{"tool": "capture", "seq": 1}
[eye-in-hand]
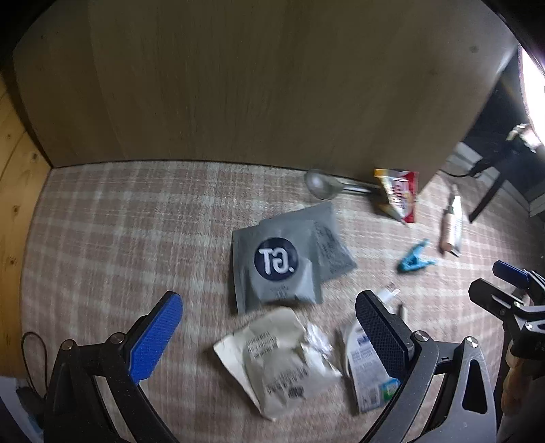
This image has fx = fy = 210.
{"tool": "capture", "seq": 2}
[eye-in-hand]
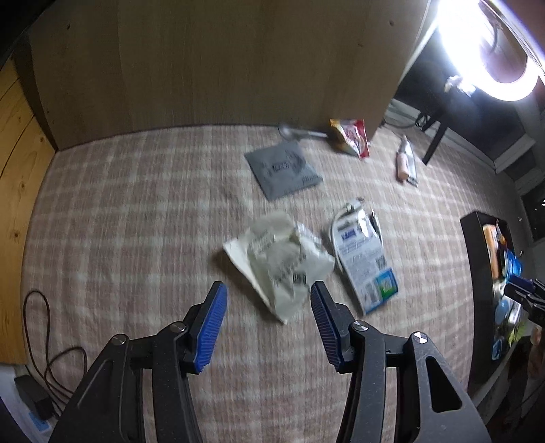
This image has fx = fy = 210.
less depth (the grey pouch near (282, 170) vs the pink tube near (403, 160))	The grey pouch.
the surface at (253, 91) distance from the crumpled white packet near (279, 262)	21 centimeters.
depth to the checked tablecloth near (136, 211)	19 centimeters.
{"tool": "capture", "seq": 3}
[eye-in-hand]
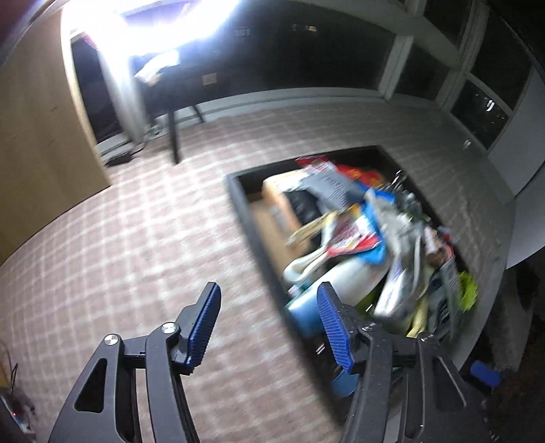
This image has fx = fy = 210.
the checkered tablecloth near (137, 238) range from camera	27 centimeters.
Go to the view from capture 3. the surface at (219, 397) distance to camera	19 centimeters.
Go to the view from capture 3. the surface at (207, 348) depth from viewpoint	22 centimeters.
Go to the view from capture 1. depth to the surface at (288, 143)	14 centimeters.
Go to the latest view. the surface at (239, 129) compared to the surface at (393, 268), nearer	The surface at (393, 268).
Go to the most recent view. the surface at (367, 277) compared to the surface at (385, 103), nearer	The surface at (367, 277).
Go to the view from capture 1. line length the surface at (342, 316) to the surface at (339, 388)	6 centimeters.
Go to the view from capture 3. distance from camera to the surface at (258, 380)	20 centimeters.
